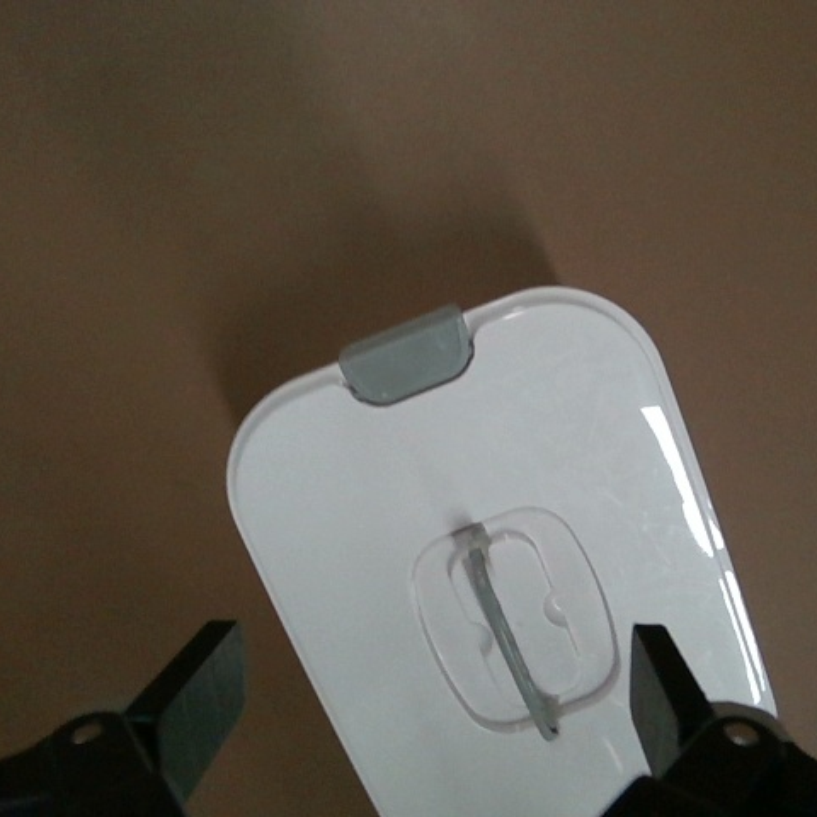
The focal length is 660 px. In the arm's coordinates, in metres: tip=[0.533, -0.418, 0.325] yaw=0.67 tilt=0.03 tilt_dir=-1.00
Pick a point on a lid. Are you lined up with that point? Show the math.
Lid: pixel (468, 501)
Spot straight below the gripper: (461, 497)
Offset right in the picture ≈ 0.005 m
Offset up in the picture ≈ -0.002 m
Picture right, in the arm's axes = (cos(yaw), sin(yaw)) = (cos(0.67), sin(0.67)) = (0.784, 0.621)
Picture up, in the arm's axes = (-sin(yaw), cos(yaw)) = (-0.621, 0.784)
Move = offset right · picture right + offset up · picture up = 0.005 · (0.784, 0.621) + (-0.002) · (-0.621, 0.784) = (0.005, 0.002) m
Goal = tip + move = (0.533, -0.418) + (0.005, 0.002) = (0.538, -0.416) m
Distance to move = √(0.005² + 0.002²) = 0.005 m
Lined up (within 0.02 m)? 0.005 < 0.02, so yes
